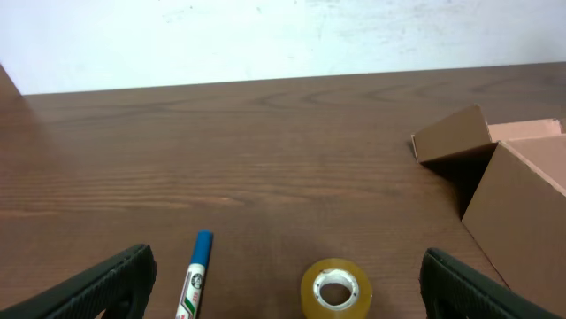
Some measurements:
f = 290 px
how far do I still have to push forward to be even with the blue marker
Tell me briefly.
Roughly 126 mm ahead of the tips.
What about the tape, within 300 mm of the jaw tips?
Yes.
